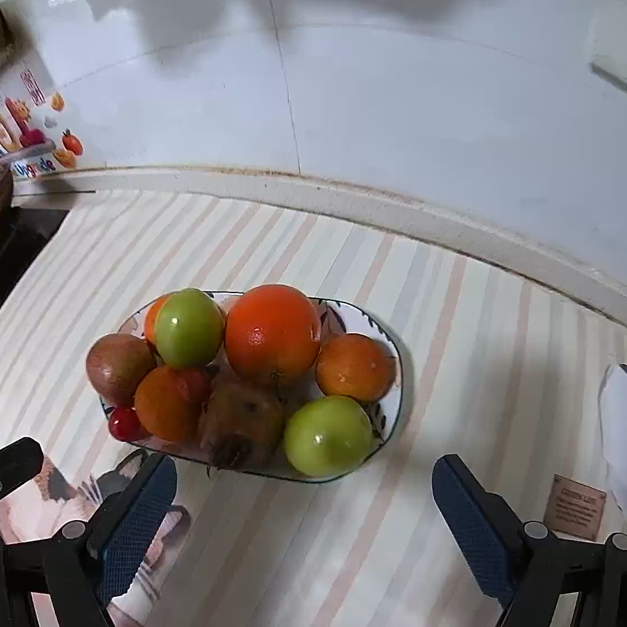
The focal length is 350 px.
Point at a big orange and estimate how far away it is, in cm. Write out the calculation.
Position in the image: (272, 333)
Endpoints: (224, 333), (321, 333)
Size in the image = 321 − 224 = 97 px
Real size ≈ 7.0 cm
Distance from the camera = focal length × real size ÷ size in the image = 350 × 7.0 ÷ 97 = 25.3 cm
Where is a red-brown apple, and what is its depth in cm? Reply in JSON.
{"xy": [118, 369], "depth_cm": 24.7}
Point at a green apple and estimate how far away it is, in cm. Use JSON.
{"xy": [188, 327], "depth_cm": 23.2}
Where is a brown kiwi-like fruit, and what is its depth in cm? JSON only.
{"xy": [244, 425], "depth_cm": 21.1}
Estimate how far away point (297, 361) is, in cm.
24.4
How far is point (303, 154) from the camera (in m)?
0.332
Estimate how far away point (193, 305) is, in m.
0.233
